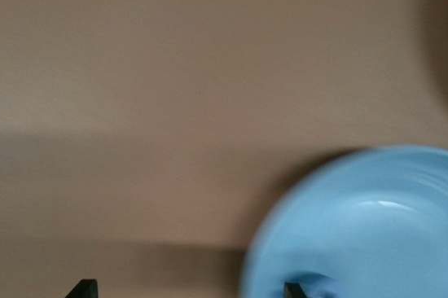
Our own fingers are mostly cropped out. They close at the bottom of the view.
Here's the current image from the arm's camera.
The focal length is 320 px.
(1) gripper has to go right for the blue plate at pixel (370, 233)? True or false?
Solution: True.
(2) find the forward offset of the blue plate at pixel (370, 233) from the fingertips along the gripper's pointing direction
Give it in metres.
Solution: 0.06 m.
